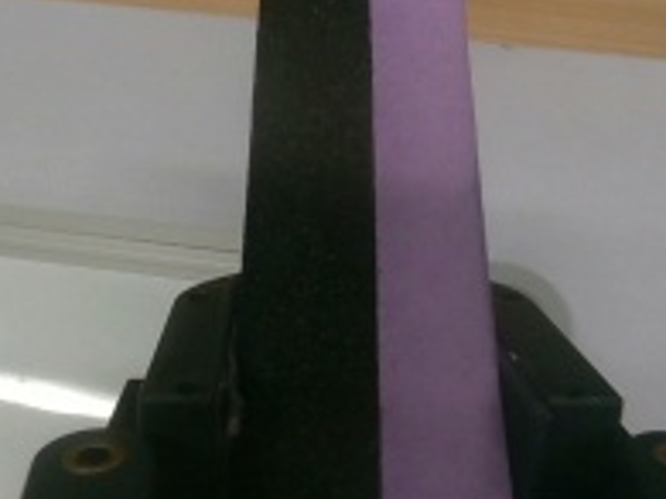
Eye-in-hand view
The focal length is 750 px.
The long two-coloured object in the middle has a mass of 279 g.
What's the spatial distance between the surface at (578, 169) and the surface at (548, 22)? Measure in mm. No need to be exact. -> About 99 millimeters.
Estimate the camera's range to the surface at (616, 336). Measure in mm. No need to be exact. -> About 215 millimeters.
Estimate how far the surface at (616, 336) lies from the eraser at (370, 336) in the physical scene. Measure in mm. No need to be exact. -> About 148 millimeters.
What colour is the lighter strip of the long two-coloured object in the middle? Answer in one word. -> Purple
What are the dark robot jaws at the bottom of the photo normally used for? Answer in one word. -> Gripping
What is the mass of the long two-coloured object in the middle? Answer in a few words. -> 279 g
I want to know how far the eraser at (370, 336) is from the camera. Measure in mm. No need to be exact. -> About 88 millimeters.
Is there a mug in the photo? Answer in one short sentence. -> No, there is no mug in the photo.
